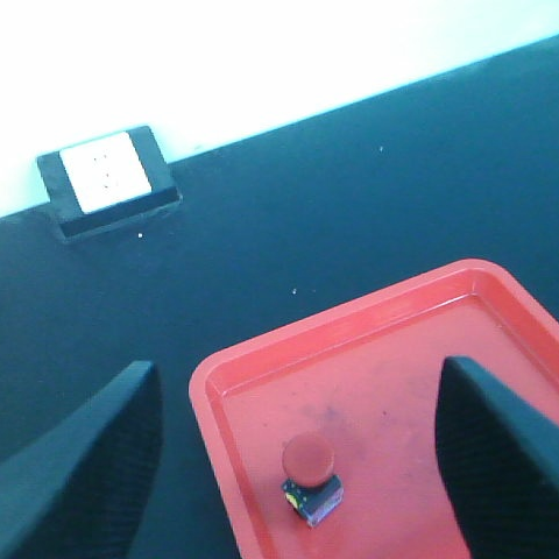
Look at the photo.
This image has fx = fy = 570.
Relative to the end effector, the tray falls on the right.
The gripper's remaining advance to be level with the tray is 354 mm.
